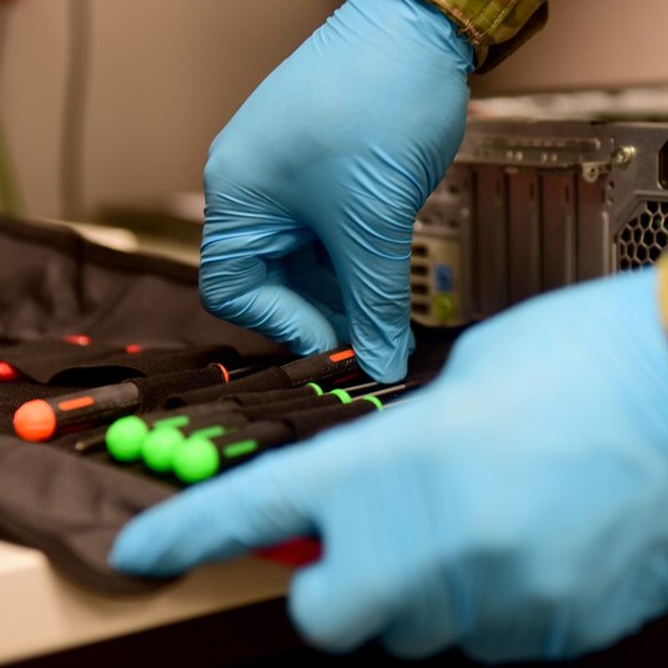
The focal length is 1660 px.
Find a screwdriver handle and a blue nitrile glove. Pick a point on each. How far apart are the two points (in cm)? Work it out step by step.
Screwdriver handle: at (83, 408), depth: about 65.9 cm
Blue nitrile glove: at (335, 180), depth: about 73.5 cm
Offset in the image plane: about 13.6 cm
Depth offset = 73.5 - 65.9 = 7.6 cm
Distance = sqrt(offset in the image plane^2 + depth offset^2) = sqrt(13.6^2 + 7.6^2) = 15.6 cm
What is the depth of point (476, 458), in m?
0.55
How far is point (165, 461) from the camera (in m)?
0.61
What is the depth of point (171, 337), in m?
0.84
